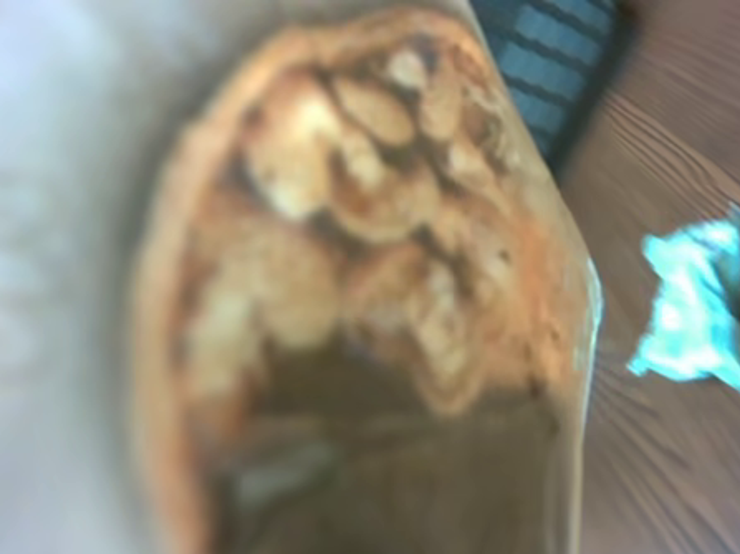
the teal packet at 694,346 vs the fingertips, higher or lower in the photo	higher
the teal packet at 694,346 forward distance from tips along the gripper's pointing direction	23.3 centimeters
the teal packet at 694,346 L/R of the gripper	right
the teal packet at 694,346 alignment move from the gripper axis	right by 15.8 centimeters / down by 10.4 centimeters
